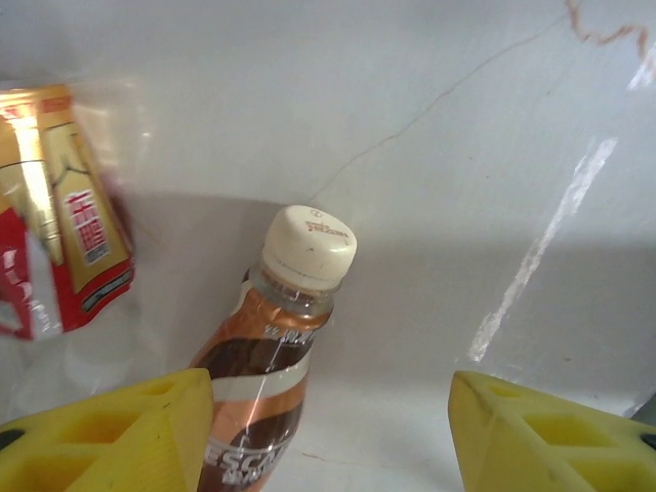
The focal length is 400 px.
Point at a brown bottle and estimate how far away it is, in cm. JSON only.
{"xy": [269, 338], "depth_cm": 14.5}
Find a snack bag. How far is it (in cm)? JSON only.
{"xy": [62, 236], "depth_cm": 14.7}
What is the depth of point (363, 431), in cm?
21.3
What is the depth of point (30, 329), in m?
0.15
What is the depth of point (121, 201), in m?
0.18
